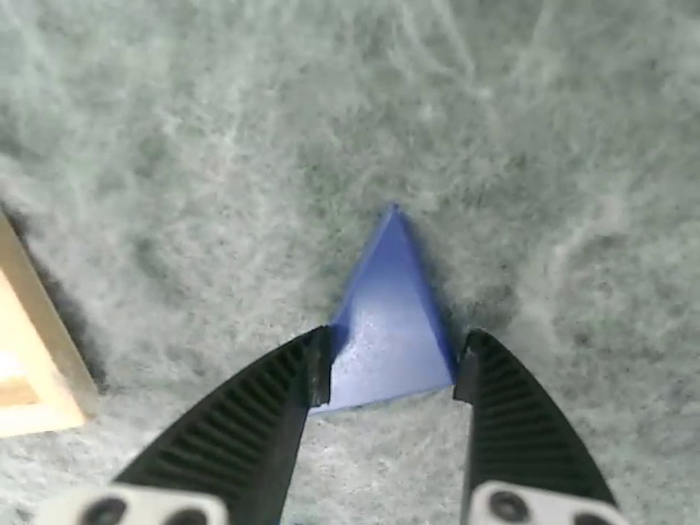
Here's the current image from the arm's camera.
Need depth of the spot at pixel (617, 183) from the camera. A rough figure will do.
Its depth is about 10 centimeters.

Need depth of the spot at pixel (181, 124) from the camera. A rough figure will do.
Its depth is about 10 centimeters.

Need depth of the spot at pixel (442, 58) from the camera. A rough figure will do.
Its depth is about 9 centimeters.

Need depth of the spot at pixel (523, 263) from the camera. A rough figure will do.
Its depth is about 11 centimeters.

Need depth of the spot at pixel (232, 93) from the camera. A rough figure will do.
Its depth is about 10 centimeters.

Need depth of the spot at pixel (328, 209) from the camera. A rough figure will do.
Its depth is about 11 centimeters.

